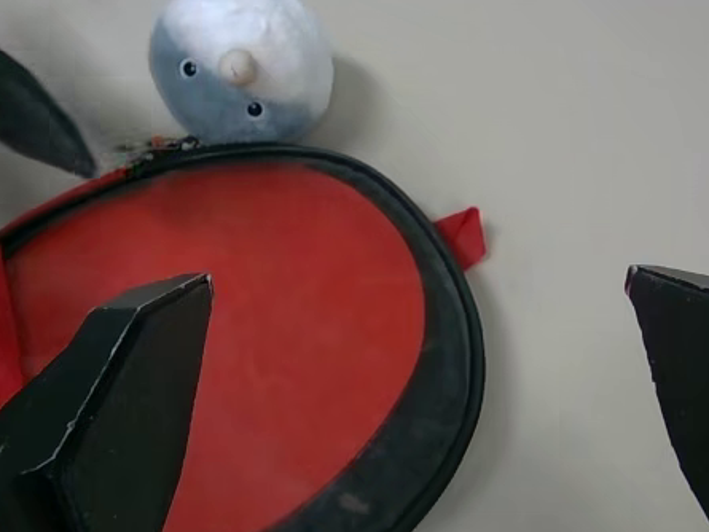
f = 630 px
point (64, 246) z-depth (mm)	239
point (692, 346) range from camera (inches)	3
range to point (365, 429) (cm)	21
